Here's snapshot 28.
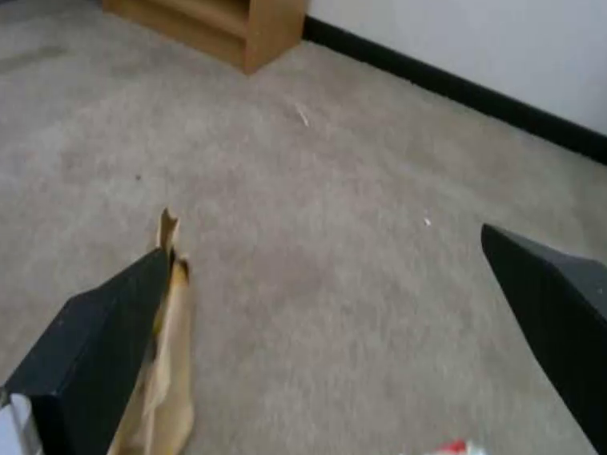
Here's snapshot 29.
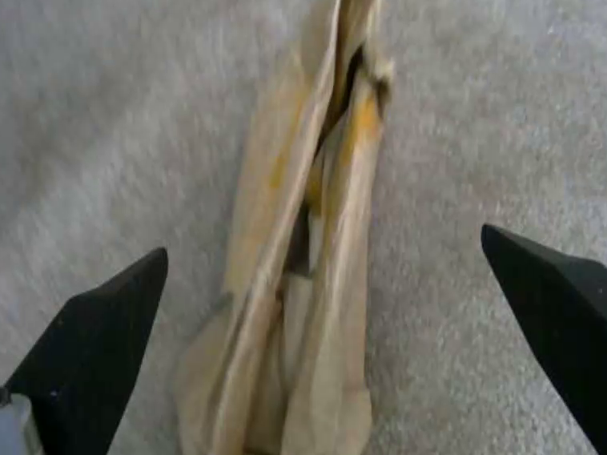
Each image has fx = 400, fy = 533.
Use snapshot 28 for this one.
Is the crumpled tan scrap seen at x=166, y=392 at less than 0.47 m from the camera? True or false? True
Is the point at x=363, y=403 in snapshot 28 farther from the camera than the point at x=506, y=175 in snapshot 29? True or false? True
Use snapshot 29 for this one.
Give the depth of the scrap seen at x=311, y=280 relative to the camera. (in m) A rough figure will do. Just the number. 0.14
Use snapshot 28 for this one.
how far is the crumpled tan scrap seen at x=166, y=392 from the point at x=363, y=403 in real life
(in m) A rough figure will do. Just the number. 0.18
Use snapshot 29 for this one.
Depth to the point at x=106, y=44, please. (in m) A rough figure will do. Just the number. 0.20
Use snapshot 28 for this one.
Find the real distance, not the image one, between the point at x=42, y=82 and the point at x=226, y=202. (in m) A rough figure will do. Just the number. 0.36
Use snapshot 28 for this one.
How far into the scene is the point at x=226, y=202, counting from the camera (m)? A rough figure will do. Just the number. 0.52
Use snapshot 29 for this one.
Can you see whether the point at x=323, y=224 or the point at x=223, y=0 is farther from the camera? point at x=223, y=0
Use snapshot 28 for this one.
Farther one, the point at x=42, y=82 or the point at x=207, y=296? point at x=42, y=82
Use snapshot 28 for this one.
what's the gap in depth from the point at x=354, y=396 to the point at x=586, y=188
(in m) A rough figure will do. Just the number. 0.44
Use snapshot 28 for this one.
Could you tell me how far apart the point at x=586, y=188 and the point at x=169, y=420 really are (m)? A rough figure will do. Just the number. 0.87
